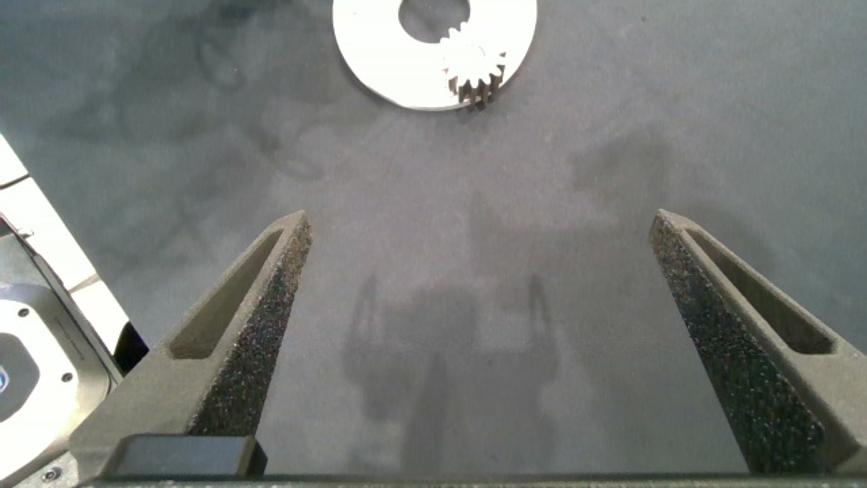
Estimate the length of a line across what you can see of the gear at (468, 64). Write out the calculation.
Actual size ≈ 3.1 cm
Edges: (450, 89), (483, 46)
Size in pixels = √((483 − 450)² + (89 − 46)²) = 54 px
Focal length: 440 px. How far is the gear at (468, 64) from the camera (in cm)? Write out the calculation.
Depth = focal length × actual size / size in pixels = 440 × 3.1 / 54 = 25.3 cm
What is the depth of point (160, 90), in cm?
30.5
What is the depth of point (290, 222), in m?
0.115
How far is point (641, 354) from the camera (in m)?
0.274
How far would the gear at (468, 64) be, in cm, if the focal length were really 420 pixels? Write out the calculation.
Depth = focal length × actual size / size in pixels = 420 × 3.1 / 54 = 24.1 cm
